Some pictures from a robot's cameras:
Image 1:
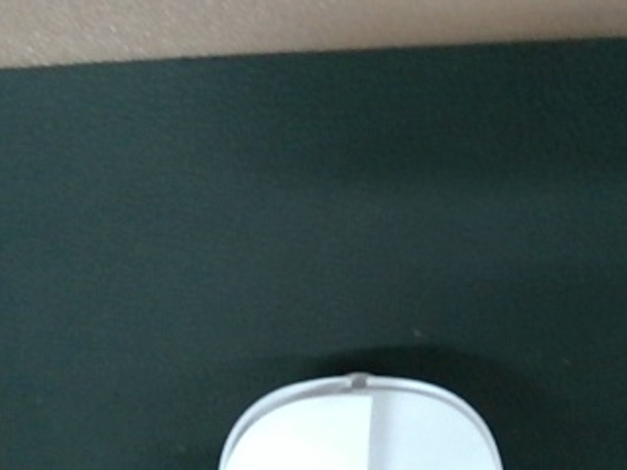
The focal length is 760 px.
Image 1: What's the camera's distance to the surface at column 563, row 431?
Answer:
6.3 inches.
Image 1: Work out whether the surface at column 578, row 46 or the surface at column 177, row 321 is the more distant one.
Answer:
The surface at column 177, row 321.
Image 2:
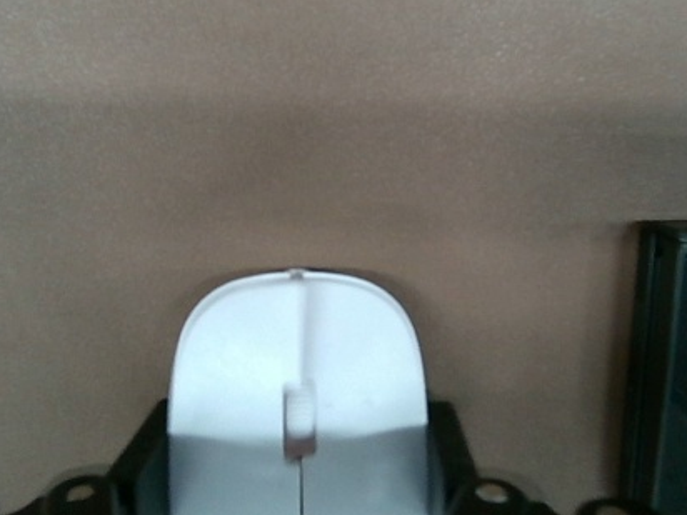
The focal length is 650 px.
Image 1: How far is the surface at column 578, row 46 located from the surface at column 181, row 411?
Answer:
4.4 inches.
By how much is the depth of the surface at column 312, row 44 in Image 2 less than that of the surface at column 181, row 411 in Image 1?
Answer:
1.3 inches.
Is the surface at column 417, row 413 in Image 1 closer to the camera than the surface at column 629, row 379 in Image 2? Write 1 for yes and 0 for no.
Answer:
1
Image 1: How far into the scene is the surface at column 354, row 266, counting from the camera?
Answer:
6.2 inches.
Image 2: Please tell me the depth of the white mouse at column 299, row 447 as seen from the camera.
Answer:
5.6 inches.
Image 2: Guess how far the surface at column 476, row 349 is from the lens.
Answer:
6.1 inches.
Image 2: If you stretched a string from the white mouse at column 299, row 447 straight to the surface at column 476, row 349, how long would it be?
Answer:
1.8 inches.
